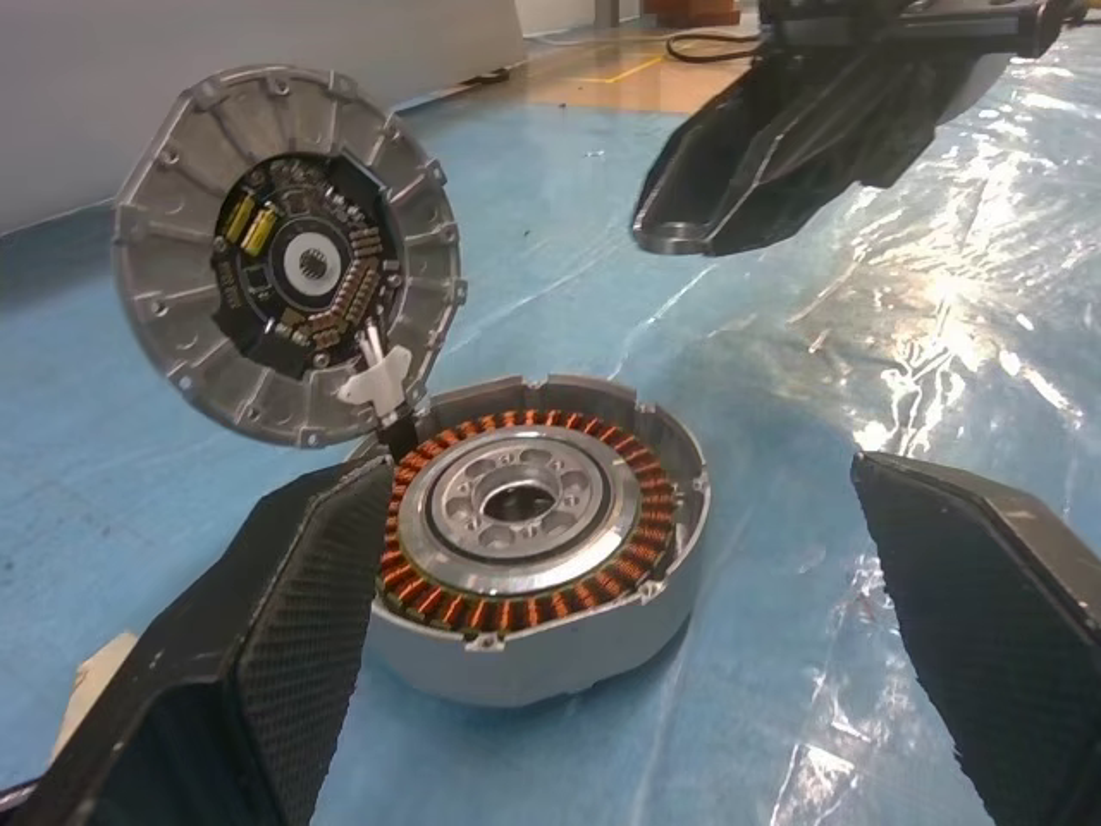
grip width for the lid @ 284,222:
8.4 cm
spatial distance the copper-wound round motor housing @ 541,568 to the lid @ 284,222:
10.2 cm
